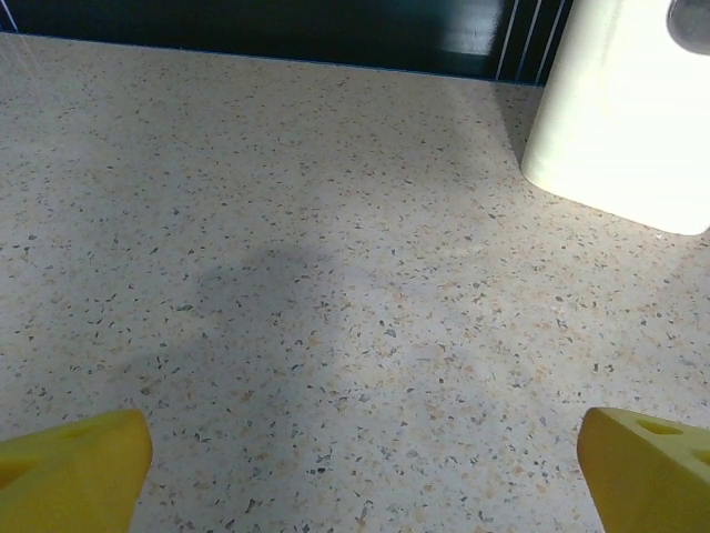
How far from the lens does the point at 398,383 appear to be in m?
0.190

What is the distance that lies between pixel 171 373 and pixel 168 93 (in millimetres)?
262

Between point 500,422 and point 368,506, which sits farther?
point 500,422

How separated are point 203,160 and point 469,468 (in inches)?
9.73

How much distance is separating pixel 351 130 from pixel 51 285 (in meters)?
0.216

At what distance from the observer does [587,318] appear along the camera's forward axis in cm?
21.6

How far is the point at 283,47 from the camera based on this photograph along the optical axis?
0.430 m

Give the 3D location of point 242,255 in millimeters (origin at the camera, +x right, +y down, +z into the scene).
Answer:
(-62, -8, 237)

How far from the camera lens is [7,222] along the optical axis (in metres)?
0.249

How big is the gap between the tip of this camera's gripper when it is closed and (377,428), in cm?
8.9

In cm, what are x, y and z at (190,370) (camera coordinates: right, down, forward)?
(-7.4, 4.4, 19.1)

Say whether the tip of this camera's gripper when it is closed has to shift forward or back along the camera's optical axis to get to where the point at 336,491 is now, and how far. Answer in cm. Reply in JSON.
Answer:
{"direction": "forward", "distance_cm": 6.7}

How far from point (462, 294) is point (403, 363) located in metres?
0.052

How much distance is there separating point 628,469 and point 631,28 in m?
0.211

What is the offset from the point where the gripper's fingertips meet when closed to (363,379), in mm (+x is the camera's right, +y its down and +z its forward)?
(2, 13, 98)

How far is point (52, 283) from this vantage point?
221 mm

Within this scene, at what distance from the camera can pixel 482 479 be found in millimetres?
165

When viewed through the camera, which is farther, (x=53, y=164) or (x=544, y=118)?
(x=53, y=164)

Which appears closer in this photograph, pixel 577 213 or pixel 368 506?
pixel 368 506

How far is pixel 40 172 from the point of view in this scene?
0.924 feet

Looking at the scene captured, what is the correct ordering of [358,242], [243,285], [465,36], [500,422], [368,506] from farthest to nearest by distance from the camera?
[465,36], [358,242], [243,285], [500,422], [368,506]

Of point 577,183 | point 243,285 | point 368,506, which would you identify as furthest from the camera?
point 577,183

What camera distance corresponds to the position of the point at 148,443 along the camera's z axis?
3.71 inches

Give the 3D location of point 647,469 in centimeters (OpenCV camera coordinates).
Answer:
(4.9, 3.3, 7.3)

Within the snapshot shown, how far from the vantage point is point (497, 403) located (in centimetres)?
18.5

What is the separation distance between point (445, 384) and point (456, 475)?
0.038 m

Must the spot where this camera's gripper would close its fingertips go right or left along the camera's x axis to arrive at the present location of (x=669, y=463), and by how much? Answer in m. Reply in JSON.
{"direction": "right", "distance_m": 0.048}
